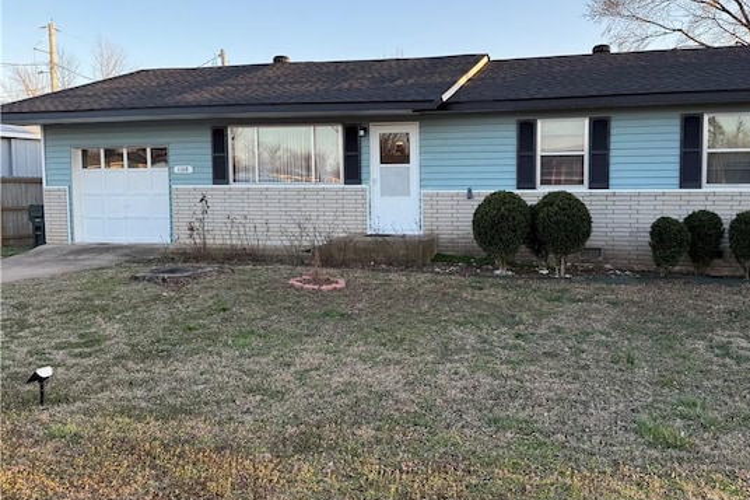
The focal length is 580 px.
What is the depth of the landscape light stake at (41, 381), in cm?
368.0
